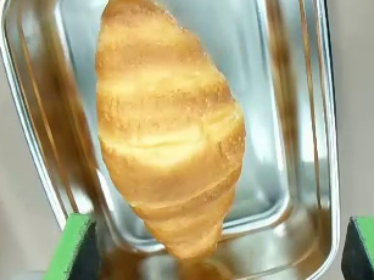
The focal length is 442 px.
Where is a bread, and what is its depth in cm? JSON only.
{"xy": [168, 119], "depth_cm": 18.5}
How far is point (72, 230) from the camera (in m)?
0.12
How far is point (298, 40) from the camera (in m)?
0.19
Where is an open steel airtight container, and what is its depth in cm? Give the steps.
Position in the image: (317, 80)
Edge pixels: (28, 144), (334, 93)
Size in pixels = √((334 − 28)² + (144 − 93)²) = 310 px
True size ≈ 12.8 cm
Depth = focal length × true size ÷ size in pixels = 442 × 12.8 ÷ 310 = 18.3 cm
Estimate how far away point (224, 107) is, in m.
0.20
